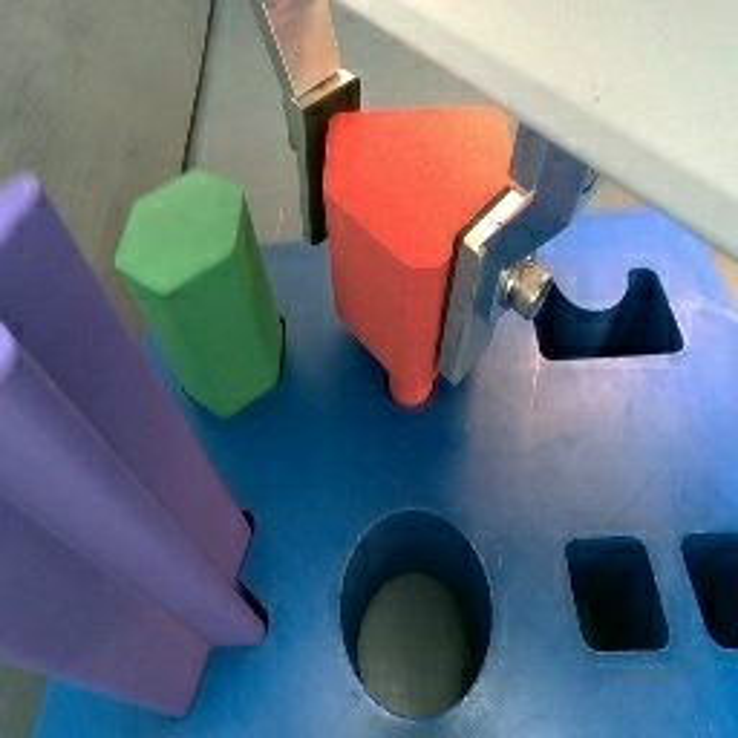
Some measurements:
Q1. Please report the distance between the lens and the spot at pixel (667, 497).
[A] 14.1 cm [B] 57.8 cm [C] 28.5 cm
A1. A

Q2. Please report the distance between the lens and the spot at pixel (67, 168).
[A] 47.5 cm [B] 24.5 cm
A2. B

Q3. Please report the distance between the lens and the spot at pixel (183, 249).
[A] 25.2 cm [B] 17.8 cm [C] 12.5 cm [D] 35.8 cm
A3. C

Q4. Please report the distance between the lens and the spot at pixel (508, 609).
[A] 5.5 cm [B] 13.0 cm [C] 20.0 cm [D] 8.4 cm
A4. B

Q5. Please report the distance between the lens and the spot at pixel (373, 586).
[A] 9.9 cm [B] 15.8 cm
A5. B

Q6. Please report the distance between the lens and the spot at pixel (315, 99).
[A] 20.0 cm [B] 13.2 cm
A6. B

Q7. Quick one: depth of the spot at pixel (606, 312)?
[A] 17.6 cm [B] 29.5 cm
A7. A

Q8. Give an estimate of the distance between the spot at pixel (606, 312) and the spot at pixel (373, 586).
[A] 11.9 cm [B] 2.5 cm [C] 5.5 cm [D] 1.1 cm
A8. A

